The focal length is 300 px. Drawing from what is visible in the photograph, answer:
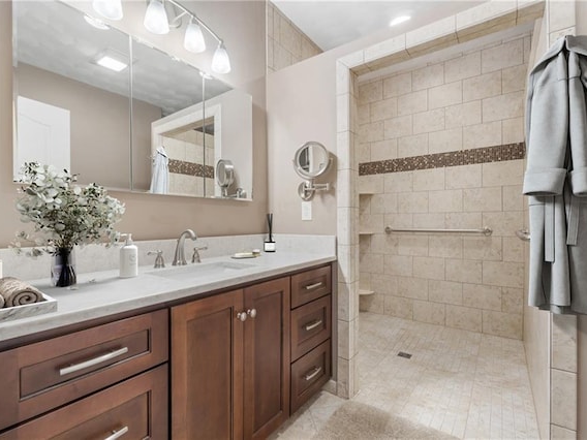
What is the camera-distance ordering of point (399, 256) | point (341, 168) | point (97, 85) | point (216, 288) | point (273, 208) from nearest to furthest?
point (216, 288), point (97, 85), point (341, 168), point (273, 208), point (399, 256)

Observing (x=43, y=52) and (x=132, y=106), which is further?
(x=132, y=106)

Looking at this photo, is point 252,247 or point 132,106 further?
point 252,247

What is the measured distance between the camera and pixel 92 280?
3.83 feet

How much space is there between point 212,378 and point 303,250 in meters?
1.14

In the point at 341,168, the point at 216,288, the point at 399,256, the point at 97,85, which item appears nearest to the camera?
the point at 216,288

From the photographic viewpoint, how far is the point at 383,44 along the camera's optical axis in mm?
1782

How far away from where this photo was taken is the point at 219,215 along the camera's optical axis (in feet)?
6.65

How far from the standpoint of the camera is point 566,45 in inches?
49.5

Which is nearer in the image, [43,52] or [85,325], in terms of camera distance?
[85,325]

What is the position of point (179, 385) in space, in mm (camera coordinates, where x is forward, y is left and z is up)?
(1021, 392, -567)

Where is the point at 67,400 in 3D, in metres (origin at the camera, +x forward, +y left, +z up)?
(0.77, 0.59, -0.47)

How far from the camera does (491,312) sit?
2930mm

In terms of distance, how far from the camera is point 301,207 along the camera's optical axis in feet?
7.11

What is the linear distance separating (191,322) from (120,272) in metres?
0.43

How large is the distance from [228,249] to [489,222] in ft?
8.10

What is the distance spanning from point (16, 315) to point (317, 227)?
5.30 ft

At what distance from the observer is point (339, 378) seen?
6.34 ft

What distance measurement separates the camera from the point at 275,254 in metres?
2.08

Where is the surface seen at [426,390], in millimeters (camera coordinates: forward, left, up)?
(1987, -860, -1112)

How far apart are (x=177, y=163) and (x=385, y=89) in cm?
273

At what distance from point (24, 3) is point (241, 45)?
1305 millimetres

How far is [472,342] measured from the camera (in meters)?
2.77
